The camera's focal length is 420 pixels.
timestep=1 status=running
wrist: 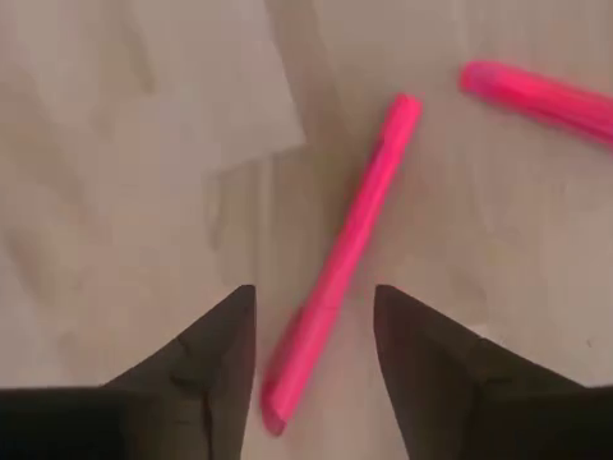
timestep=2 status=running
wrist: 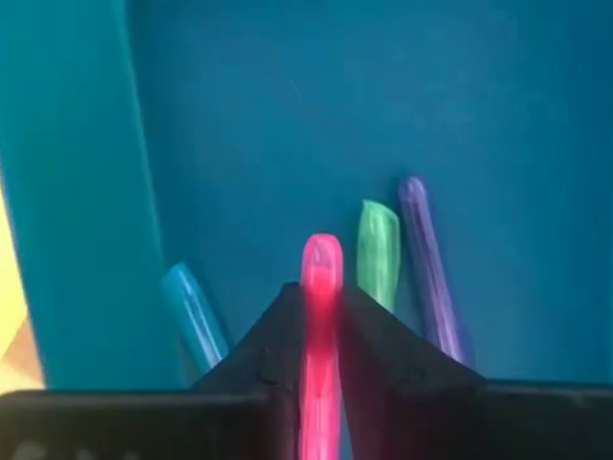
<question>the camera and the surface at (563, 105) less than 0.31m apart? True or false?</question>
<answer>True</answer>
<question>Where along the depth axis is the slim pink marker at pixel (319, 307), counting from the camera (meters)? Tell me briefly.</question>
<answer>About 0.102m.</answer>
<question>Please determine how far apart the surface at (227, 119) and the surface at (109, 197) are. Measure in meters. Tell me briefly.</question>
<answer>My estimate is 0.049m.</answer>
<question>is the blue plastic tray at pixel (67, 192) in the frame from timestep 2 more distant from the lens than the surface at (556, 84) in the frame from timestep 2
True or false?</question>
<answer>False</answer>
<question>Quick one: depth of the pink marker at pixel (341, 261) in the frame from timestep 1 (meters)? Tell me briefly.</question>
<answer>Its depth is about 0.147m.</answer>
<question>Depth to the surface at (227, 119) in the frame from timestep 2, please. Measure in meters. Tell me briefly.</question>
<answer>It's roughly 0.145m from the lens.</answer>
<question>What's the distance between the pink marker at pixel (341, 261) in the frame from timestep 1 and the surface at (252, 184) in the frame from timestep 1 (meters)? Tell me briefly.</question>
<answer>Approximately 0.043m.</answer>
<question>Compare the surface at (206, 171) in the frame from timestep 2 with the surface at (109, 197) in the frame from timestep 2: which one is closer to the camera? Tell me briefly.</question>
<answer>Going with the surface at (109, 197) in the frame from timestep 2.</answer>
